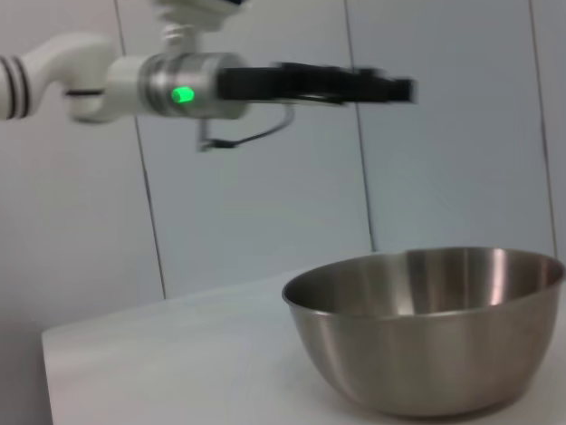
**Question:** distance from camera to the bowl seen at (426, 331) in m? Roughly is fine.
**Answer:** about 0.35 m

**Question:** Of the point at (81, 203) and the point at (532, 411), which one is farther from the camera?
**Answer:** the point at (81, 203)

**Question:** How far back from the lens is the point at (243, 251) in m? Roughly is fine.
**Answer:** about 0.91 m

